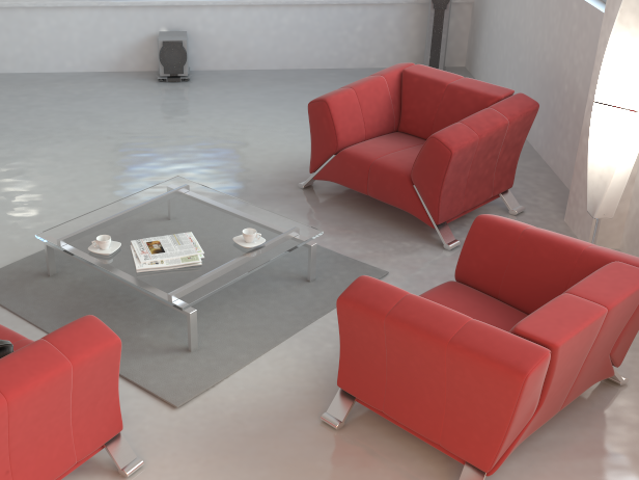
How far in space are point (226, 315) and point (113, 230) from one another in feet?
2.70

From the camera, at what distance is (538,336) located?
3454mm

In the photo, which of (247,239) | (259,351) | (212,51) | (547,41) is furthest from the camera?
(212,51)

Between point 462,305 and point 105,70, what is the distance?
5.37 metres

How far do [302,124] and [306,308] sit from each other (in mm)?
2828

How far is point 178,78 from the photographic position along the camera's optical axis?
8.32 metres

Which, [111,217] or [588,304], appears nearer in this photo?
[588,304]

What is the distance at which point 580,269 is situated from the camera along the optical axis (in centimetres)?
413

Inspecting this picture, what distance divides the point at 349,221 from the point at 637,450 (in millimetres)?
2461

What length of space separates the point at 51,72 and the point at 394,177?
4.23 metres

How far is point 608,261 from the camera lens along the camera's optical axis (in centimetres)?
406

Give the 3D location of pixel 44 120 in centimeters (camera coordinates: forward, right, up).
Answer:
(740, -223, 97)

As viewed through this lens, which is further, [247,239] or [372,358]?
[247,239]

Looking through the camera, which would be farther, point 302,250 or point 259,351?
point 302,250

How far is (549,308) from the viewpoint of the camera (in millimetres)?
3644

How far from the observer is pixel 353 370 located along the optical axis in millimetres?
4019

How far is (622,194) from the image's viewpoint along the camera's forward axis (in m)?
5.55

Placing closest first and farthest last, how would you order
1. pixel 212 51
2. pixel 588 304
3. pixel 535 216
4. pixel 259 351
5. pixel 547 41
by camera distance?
1. pixel 588 304
2. pixel 259 351
3. pixel 535 216
4. pixel 547 41
5. pixel 212 51

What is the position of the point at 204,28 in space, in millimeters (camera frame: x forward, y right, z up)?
(8502, -1054, 1929)

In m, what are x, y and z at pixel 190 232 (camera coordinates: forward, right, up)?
(5.01, -0.71, 0.04)

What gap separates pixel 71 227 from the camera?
200 inches

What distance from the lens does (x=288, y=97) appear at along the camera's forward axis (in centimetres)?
806

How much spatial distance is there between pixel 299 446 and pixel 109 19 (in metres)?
5.57
